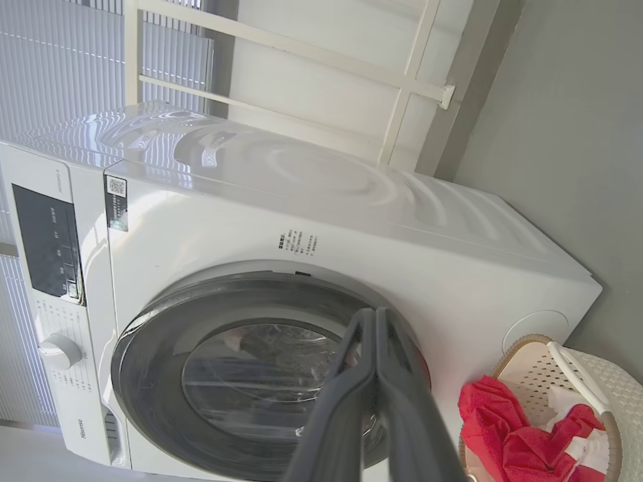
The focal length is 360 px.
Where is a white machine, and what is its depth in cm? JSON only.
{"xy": [213, 235], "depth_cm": 40.3}
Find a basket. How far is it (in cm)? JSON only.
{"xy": [540, 365], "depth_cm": 49.2}
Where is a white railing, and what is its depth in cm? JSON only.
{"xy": [379, 73], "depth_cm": 98.0}
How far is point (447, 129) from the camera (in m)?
1.009
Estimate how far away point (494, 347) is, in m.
0.525
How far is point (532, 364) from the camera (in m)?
0.493
